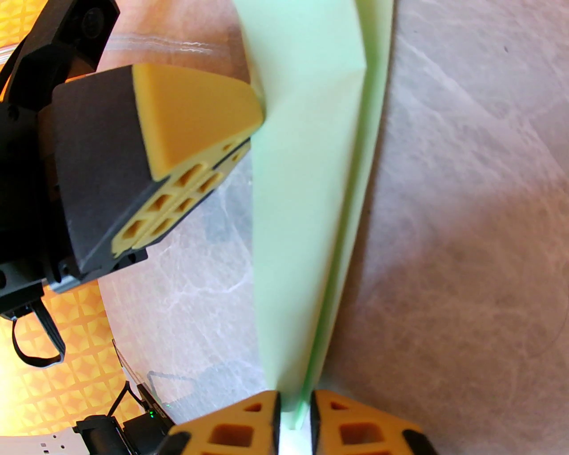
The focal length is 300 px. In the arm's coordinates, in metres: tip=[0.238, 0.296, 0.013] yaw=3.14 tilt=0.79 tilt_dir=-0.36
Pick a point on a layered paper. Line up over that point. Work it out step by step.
Layered paper: pixel (306, 200)
Spot straight below the gripper: (301, 388)
Gap right in the image ≈ 0.002 m
Gap up in the image ≈ 0.061 m
Image right, in the arm's axes = (cos(yaw), sin(yaw)) = (cos(3.14), sin(3.14)) = (-1.000, 0.002)
Image up, in the arm's axes = (-sin(yaw), cos(yaw)) = (-0.002, -1.000)
Move = gap right * image right + gap up * image up = 0.002 * (-1.000, 0.002) + 0.061 * (-0.002, -1.000) = (-0.002, -0.061) m
Goal = tip + move = (0.238, 0.296) + (-0.002, -0.061) = (0.236, 0.235) m
Distance to move = sqrt((-0.002)^2 + (-0.061)^2) = 0.061 m
Lined up to begin with (within 0.02 m)? 0.061 >= 0.02, so no
